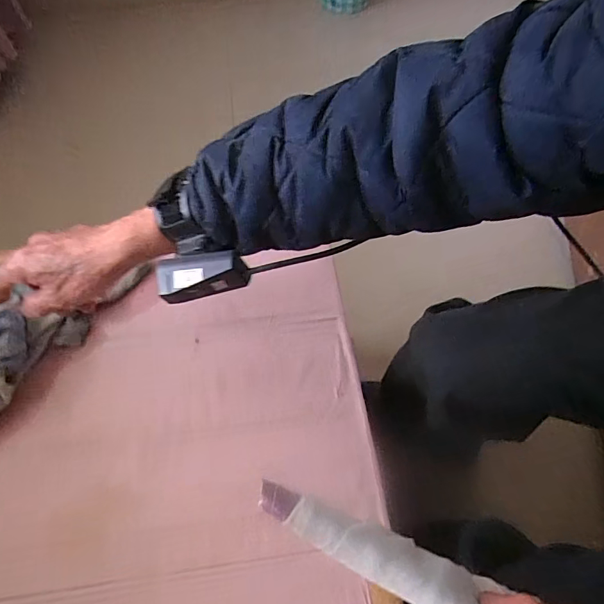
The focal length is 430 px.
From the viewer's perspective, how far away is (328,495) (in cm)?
44.3

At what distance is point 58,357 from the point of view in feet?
1.687

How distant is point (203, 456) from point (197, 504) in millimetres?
47

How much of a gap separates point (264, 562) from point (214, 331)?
254 mm

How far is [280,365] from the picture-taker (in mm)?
519

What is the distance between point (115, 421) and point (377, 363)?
62.5 centimetres

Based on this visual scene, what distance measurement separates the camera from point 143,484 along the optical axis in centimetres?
44.4

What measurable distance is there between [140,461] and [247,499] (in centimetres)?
12.2

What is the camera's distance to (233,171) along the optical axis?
0.300m

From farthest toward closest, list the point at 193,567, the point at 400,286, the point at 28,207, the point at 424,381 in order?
the point at 28,207, the point at 400,286, the point at 424,381, the point at 193,567

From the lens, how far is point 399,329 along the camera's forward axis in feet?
3.217

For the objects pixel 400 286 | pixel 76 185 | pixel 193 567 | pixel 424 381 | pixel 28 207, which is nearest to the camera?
pixel 193 567

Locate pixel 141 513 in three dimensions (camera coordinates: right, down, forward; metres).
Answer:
(-0.161, 0.212, 0.431)

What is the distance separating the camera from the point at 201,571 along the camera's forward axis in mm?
414

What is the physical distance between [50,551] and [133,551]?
8.3 centimetres

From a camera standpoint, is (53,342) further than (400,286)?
No

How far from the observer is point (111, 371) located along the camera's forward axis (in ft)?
1.675

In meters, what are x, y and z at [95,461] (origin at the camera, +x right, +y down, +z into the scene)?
(-0.220, 0.170, 0.457)

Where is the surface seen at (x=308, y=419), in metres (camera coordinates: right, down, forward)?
(0.008, 0.132, 0.484)

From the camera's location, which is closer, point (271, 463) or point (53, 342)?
point (271, 463)

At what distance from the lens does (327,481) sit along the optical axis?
44.9 cm

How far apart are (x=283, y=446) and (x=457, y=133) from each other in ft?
1.163

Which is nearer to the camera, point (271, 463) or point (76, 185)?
point (271, 463)
